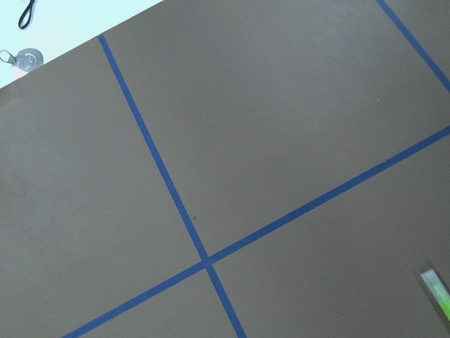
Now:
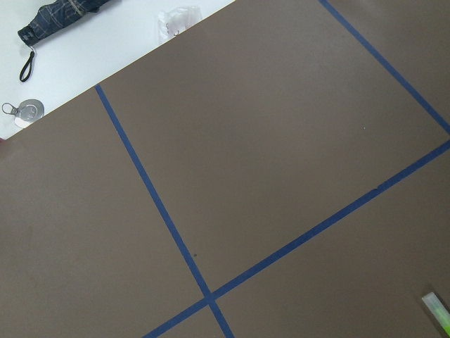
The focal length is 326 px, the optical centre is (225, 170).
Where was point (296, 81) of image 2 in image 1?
[311, 45]
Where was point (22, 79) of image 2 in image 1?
[21, 26]
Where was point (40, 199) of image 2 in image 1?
[37, 151]
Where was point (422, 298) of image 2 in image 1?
[422, 275]
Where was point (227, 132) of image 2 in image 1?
[235, 94]
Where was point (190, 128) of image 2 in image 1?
[196, 88]
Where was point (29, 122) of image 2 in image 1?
[27, 72]
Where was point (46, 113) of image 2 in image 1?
[45, 62]
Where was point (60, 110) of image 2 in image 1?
[60, 60]
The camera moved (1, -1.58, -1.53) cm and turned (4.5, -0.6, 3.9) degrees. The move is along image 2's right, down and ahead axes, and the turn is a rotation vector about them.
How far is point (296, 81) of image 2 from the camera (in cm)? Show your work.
In image 1: (311, 45)
Lens distortion: small
With the camera's turn undone = (311, 45) rotated by (-4.5, 0.6, -3.9) degrees = (305, 68)
Disparity in y = 68 - 81 = -13 px
Pixels from centre = 68 - 170 = -102 px
Depth = (focal length × move down - pixels from centre × move ahead) / disparity = (326 × (-1.58) - (-102) × (-1.53)) / (-13) = (-515.08 - 156.06) / (-13) = -671.14 / (-13) = 51.6 cm
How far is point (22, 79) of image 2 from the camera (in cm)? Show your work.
In image 1: (21, 26)
Lens distortion: small
With the camera's turn undone = (21, 26) rotated by (-4.5, 0.6, -3.9) degrees = (23, 70)
Disparity in y = 70 - 79 = -9 px, too small to triangulate
Estimated depth ≈ 72.6 cm
